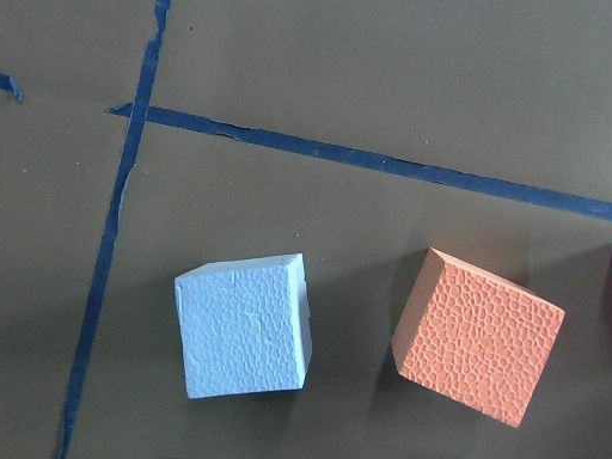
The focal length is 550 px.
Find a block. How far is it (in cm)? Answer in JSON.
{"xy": [473, 338], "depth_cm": 26.1}
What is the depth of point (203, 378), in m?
0.273
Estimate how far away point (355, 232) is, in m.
0.328
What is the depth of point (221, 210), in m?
0.337
